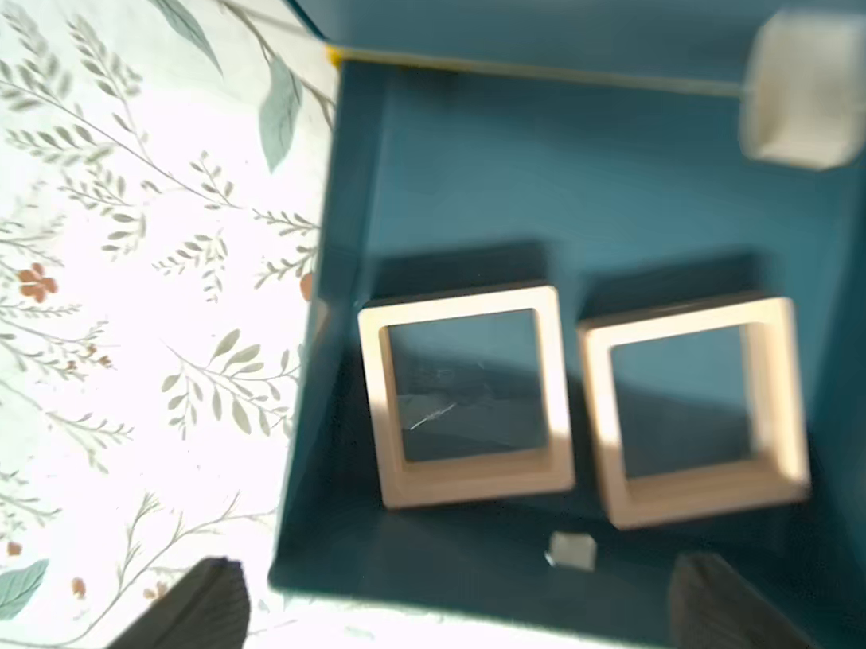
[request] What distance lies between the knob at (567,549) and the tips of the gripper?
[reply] 100 millimeters
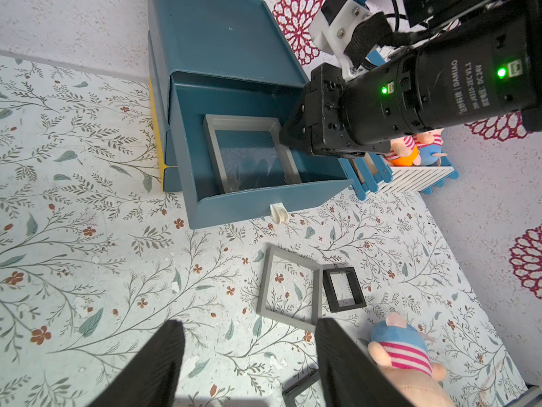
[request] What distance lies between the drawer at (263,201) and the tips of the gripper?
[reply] 141 millimeters
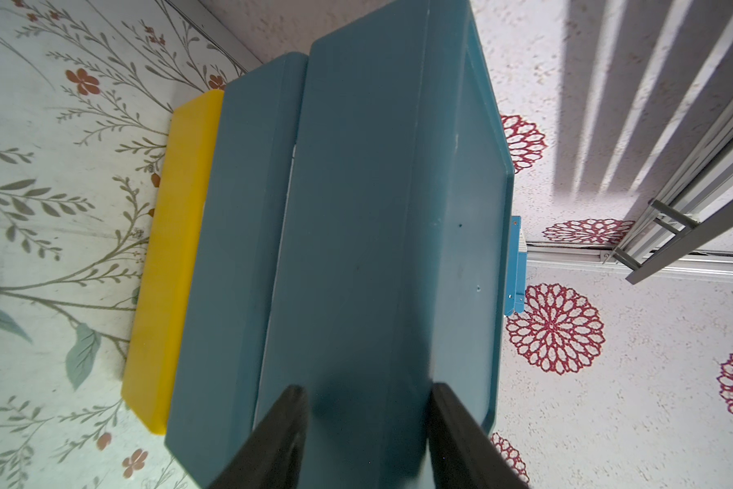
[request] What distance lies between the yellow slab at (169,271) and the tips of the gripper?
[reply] 149 millimeters
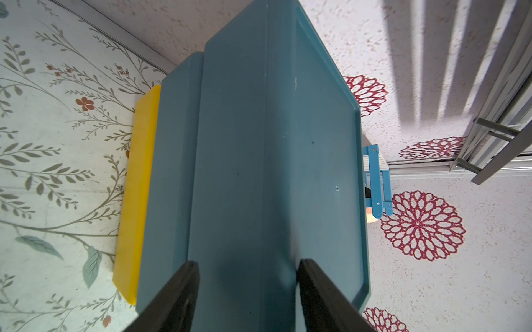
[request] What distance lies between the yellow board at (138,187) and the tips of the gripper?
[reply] 147 millimeters
